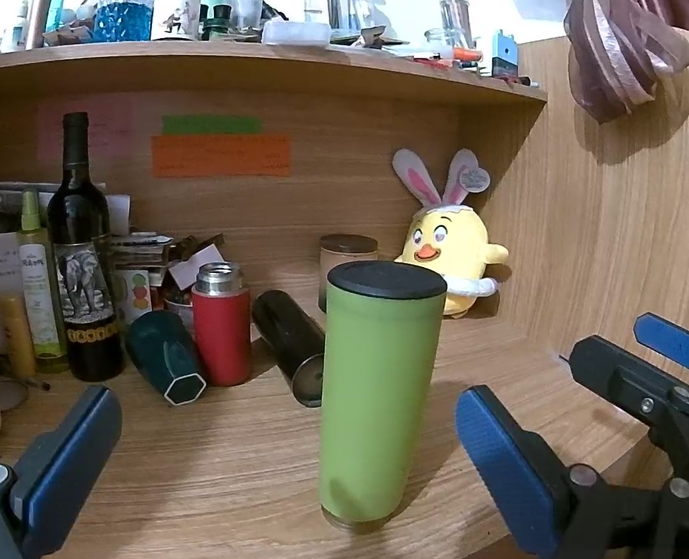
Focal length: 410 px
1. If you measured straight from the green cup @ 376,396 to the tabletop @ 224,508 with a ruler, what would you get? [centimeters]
approximately 15.5 centimeters
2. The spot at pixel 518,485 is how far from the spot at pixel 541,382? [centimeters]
approximately 44.4 centimeters
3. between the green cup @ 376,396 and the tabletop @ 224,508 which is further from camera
the tabletop
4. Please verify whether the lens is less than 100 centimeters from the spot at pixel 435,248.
yes
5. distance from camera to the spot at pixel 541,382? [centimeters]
approximately 45.9 centimeters
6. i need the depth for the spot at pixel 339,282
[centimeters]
approximately 20.3 centimeters
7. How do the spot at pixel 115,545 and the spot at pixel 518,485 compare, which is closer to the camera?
the spot at pixel 518,485
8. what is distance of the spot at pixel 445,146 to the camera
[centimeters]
approximately 70.0 centimeters
